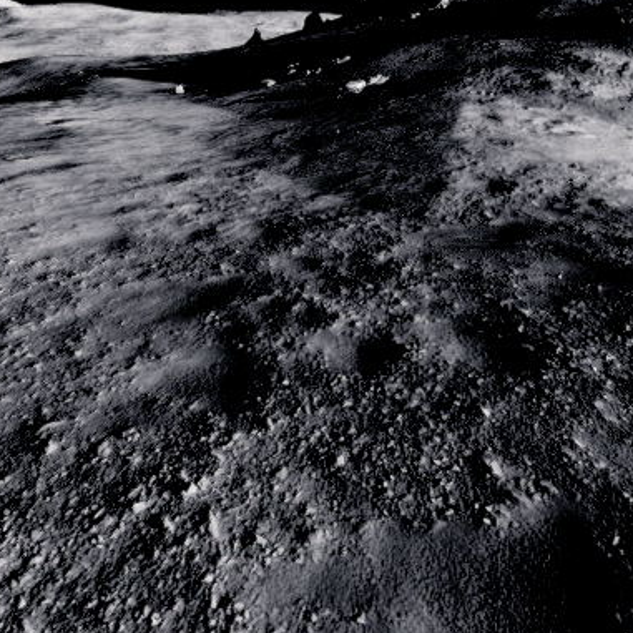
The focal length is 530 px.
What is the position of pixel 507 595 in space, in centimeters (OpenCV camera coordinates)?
(82, 123, 233)

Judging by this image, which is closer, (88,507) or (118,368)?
(88,507)

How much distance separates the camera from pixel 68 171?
36.2 ft

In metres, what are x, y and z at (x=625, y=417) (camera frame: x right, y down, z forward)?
(1.92, 0.66, 3.58)

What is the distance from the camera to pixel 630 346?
14.6 ft

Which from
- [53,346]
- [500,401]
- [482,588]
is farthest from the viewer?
[53,346]

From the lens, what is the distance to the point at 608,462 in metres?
3.17

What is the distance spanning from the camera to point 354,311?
5161 millimetres

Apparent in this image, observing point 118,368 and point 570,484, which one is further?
point 118,368

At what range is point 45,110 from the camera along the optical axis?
808 inches

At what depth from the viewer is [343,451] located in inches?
127

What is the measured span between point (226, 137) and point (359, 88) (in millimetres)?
9035

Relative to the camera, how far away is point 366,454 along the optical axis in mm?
3214

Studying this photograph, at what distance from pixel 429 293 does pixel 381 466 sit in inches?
110

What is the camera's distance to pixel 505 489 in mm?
2954

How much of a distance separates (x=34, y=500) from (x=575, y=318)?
451cm

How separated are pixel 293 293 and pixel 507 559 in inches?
140

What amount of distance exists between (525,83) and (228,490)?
20221mm

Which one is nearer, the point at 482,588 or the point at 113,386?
the point at 482,588

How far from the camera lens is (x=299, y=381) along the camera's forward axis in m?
3.98

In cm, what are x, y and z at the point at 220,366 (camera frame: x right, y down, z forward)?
(-78, 41, 416)

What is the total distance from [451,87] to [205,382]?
1825 centimetres

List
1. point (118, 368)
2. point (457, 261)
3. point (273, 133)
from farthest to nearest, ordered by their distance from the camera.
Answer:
point (273, 133)
point (457, 261)
point (118, 368)
